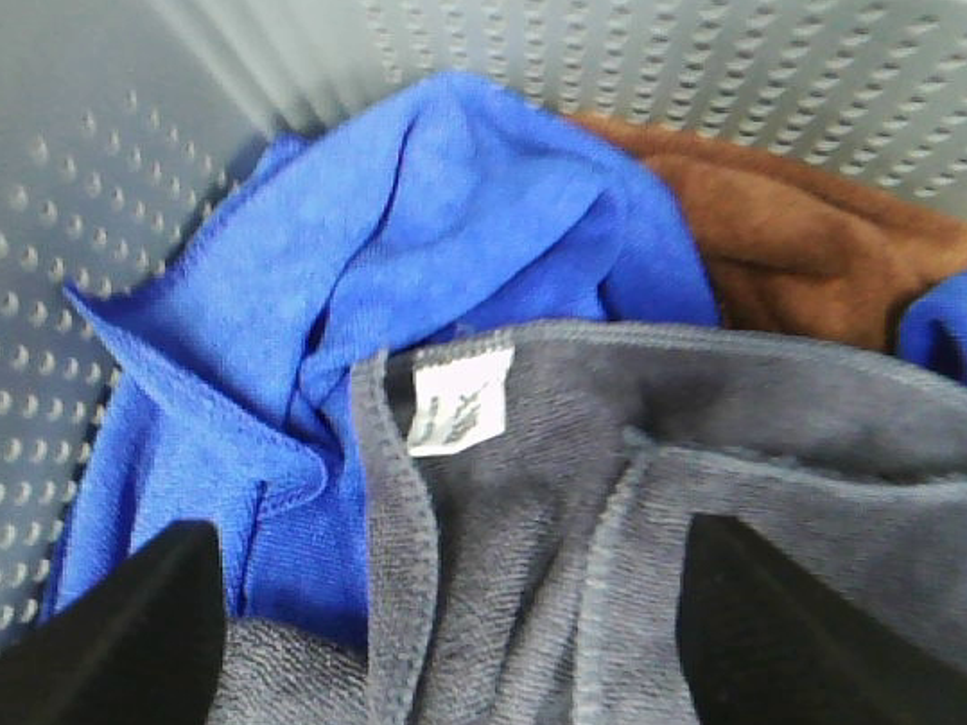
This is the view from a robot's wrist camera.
What lateral offset separates the towel located at x=817, y=253 from the gripper's fingertips? I need it in millimeters. Reply in plain English.
The arm's lateral step to align the jaws with the towel located at x=817, y=253 is 103 millimetres right.
What lateral offset separates the grey basket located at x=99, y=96 from the gripper's fingertips? I need it in millimeters. Reply in plain English.
The arm's lateral step to align the jaws with the grey basket is 72 millimetres left.
What lateral offset separates the blue cloth located at x=454, y=212 from the gripper's fingertips? I need it in millimeters. Reply in plain English.
The arm's lateral step to align the jaws with the blue cloth located at x=454, y=212 is 3 millimetres right.
quick one: wrist camera frame, up or down for the fingers to point at the grey basket
Reply in plain English.
In the gripper's camera frame, the direction toward the grey basket is up.
remaining gripper advance to the grey basket? I need it in millimeters. Reply in plain English.
Depth-wise, along the approach, the grey basket lies in front of the fingers by 92 millimetres.
